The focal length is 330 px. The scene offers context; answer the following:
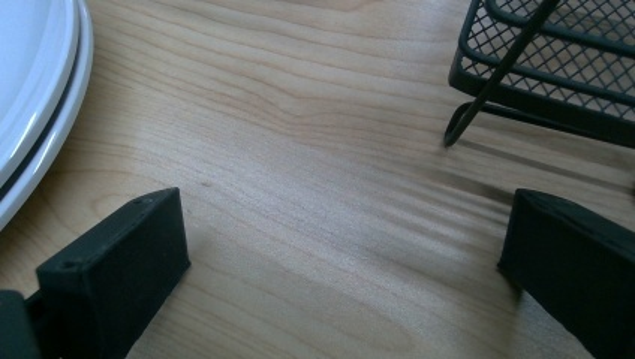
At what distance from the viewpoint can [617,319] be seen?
0.058m

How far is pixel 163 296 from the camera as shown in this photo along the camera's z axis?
0.073 meters

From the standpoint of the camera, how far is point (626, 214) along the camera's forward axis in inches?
3.99

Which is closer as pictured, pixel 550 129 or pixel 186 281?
pixel 186 281

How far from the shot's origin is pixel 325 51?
0.134 meters

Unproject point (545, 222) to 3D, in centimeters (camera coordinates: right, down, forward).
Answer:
(5.1, 0.9, 7.1)

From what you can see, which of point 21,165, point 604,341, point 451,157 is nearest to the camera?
point 604,341

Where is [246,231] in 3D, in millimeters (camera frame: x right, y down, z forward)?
(-21, 16, 100)

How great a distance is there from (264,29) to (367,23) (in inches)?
1.77

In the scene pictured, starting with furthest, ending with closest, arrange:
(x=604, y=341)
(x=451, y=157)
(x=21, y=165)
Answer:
1. (x=451, y=157)
2. (x=21, y=165)
3. (x=604, y=341)

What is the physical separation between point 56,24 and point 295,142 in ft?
0.289

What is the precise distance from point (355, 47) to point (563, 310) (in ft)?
0.367

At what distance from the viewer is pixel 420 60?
13.1 cm

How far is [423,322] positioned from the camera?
88 mm

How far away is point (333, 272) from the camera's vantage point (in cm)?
9.4

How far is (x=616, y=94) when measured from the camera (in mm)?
74

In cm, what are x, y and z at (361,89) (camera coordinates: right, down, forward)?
(1.7, -3.5, 12.5)

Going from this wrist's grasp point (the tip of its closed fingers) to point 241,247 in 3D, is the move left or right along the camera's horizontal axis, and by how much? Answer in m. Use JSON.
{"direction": "left", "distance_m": 0.031}

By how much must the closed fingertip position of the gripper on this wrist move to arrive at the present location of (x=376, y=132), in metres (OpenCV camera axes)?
(0.013, -0.023, 0.003)

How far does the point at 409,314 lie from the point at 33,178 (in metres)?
0.109

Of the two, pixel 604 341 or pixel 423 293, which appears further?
pixel 423 293

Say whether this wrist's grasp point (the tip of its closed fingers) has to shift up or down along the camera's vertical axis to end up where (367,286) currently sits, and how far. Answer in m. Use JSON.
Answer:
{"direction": "down", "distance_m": 0.024}

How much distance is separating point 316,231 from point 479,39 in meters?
0.107

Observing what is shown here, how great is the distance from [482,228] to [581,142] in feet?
0.172

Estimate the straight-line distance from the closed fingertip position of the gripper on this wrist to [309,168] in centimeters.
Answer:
1.5

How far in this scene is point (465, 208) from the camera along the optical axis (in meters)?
0.103

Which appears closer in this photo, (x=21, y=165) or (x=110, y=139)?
(x=21, y=165)
